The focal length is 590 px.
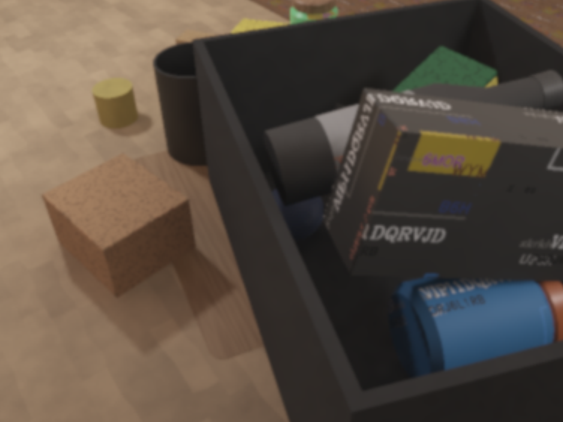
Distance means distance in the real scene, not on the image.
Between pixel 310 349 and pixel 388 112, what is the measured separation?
0.134 metres

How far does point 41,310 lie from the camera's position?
0.522 meters

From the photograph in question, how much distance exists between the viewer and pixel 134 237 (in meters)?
0.511

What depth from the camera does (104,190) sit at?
0.551m

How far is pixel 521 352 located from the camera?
284mm

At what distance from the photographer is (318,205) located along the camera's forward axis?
1.829 feet

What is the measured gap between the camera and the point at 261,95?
0.601 meters

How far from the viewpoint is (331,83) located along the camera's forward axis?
61.7 cm

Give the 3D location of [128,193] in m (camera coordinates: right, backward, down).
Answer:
(-0.145, -0.547, -0.016)

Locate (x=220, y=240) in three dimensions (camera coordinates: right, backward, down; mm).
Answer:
(-62, -589, 29)

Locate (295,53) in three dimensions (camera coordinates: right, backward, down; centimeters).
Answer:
(1.3, -58.3, -15.6)

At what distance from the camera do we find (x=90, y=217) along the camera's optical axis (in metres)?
0.522

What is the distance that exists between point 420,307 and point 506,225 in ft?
0.244

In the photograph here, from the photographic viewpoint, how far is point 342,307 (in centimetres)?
51.9
